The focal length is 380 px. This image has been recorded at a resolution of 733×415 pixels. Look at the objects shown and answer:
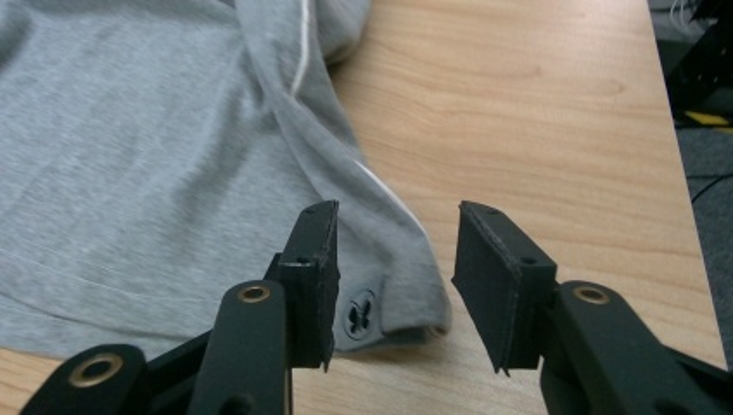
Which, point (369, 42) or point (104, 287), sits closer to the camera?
point (104, 287)

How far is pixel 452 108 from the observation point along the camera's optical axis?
0.187 metres

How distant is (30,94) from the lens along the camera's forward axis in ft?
0.636

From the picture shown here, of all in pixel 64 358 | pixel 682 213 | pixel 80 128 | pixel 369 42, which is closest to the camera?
pixel 64 358

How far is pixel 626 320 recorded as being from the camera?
0.061m

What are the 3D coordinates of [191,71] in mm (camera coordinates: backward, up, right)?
(-202, 73, -95)

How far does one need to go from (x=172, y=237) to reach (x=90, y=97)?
0.346 feet

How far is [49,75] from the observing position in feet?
0.662

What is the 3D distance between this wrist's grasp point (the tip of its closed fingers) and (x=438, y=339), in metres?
0.046

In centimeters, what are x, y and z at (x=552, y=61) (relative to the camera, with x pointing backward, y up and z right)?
(-20.6, 8.0, 10.3)

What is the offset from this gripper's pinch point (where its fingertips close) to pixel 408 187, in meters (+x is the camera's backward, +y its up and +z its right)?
(-0.050, 0.015, 0.010)

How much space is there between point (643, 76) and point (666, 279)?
0.391 feet

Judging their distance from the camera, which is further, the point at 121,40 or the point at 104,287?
the point at 121,40

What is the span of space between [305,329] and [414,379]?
0.066 m

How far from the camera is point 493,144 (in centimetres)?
17.5

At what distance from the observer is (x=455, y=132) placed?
179mm

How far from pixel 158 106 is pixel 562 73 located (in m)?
0.212

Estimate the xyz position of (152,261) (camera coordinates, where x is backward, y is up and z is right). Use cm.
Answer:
(-14.1, -2.1, -8.0)

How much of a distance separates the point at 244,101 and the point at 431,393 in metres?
0.150

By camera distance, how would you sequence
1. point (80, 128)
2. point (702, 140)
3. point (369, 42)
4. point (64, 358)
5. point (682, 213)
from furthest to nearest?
point (702, 140)
point (369, 42)
point (80, 128)
point (682, 213)
point (64, 358)

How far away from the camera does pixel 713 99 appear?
1.027 meters

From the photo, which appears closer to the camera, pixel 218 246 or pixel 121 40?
pixel 218 246

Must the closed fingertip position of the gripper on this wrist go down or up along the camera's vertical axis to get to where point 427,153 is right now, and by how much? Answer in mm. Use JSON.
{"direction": "up", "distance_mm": 31}

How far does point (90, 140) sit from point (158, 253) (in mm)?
78

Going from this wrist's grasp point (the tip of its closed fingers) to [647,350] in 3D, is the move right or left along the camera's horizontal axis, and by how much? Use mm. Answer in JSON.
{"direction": "right", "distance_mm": 33}

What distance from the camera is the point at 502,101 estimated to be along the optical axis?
19.0 centimetres

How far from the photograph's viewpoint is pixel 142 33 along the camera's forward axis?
0.222 m
